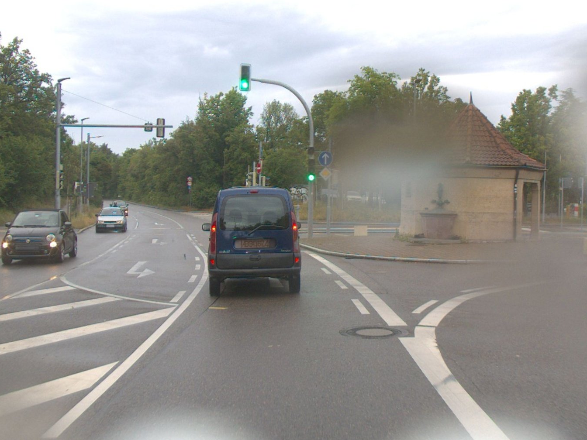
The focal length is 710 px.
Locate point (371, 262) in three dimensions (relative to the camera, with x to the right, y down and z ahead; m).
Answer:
(2.11, 1.09, 18.96)

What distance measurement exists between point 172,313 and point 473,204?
15.9 meters

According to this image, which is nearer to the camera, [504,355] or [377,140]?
[504,355]

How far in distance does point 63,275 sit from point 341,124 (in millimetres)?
43045

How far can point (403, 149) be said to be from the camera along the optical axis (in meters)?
53.4

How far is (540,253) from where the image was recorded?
67.4 feet

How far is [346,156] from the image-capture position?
6286cm

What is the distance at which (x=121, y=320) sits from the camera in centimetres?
984

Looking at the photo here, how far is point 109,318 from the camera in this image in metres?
9.97

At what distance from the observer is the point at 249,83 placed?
28.5 metres

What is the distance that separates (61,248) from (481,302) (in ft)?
44.1

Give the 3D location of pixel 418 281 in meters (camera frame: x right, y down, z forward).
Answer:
(2.52, 1.19, 14.17)

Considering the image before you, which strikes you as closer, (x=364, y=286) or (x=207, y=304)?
(x=207, y=304)

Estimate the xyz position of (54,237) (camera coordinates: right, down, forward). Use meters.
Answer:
(-6.79, 0.48, 20.35)

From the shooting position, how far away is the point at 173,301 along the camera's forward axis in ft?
38.7

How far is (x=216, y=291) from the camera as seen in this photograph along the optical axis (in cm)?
1170

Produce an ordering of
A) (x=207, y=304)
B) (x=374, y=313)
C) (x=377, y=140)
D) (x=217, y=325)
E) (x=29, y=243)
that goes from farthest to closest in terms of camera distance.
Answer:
(x=377, y=140), (x=29, y=243), (x=207, y=304), (x=374, y=313), (x=217, y=325)

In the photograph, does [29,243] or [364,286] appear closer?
[364,286]

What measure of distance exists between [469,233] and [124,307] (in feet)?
51.4

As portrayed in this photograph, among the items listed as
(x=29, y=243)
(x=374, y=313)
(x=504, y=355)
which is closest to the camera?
(x=504, y=355)

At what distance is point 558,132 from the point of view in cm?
5032

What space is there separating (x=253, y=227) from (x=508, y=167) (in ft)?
48.8

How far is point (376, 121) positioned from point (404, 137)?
3.77 meters
